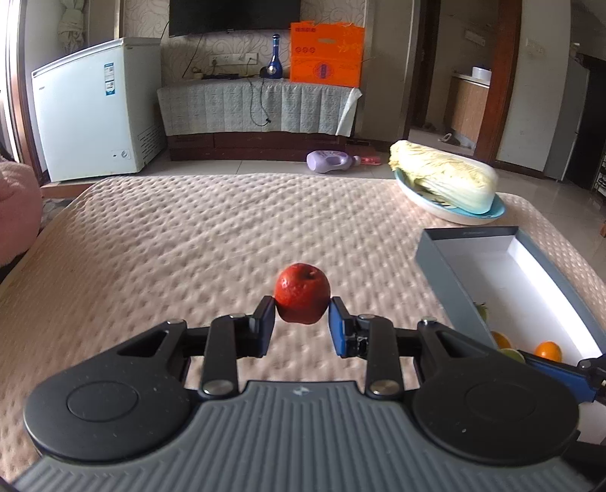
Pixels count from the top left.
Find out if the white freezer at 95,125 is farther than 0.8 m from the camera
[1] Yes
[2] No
1
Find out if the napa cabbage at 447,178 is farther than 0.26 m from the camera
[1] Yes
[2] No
1
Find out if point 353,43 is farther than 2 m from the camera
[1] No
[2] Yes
1
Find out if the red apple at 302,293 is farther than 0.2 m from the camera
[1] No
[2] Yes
1
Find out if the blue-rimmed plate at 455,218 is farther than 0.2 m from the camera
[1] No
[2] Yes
2
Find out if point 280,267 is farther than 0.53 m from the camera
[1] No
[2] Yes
1
